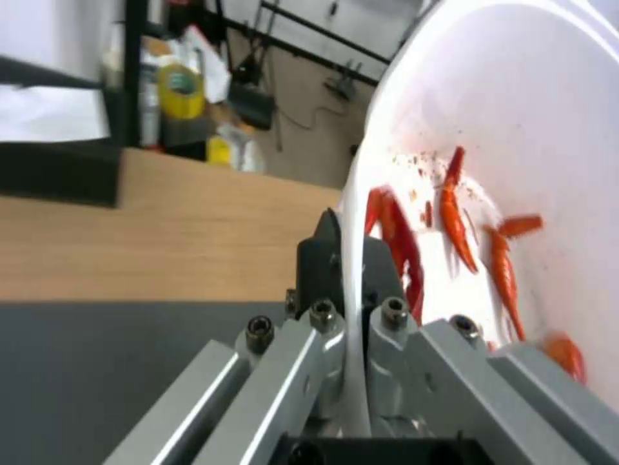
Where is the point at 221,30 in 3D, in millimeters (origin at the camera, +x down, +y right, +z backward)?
(-992, -572, -2027)

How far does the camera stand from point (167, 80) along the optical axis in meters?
0.84

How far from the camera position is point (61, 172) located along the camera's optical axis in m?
0.42

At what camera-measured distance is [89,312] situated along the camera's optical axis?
422mm

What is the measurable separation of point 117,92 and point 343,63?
2758mm

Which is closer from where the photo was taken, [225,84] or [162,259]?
[162,259]

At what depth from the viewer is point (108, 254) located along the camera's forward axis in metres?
0.47

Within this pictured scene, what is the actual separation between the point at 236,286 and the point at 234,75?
1.82 m

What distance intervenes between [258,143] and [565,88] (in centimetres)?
194.4

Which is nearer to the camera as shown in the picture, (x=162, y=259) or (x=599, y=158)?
(x=599, y=158)

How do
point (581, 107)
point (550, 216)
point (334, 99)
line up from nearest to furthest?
point (581, 107)
point (550, 216)
point (334, 99)

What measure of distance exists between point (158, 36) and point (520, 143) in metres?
1.15

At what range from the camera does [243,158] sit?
168.0 centimetres

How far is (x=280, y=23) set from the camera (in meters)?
2.68

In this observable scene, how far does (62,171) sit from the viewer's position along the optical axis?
0.42 metres

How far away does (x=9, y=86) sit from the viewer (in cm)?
42.2

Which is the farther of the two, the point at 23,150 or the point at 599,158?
the point at 23,150

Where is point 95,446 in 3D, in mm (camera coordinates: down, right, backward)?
(187, -249, -359)

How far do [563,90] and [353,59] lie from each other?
303.2 centimetres

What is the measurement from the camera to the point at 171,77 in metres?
0.85

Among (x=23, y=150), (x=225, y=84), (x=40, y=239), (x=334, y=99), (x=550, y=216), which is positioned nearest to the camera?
(x=550, y=216)

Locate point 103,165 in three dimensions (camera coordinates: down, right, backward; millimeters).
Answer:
(-73, -295, -443)

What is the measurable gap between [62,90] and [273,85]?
84.58 inches
